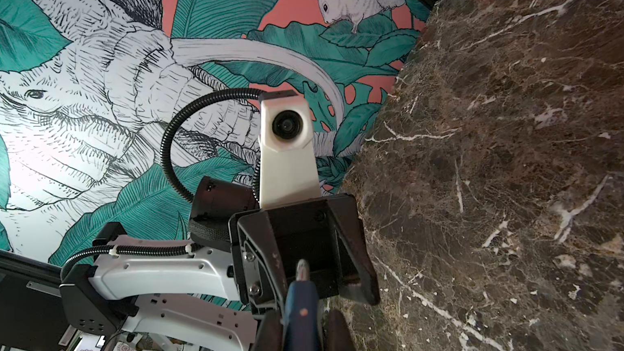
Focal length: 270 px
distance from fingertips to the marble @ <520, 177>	14 inches.
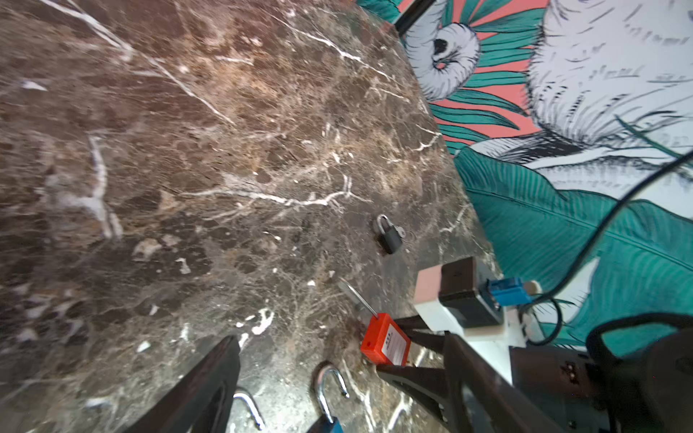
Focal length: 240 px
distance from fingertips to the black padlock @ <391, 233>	10 inches.
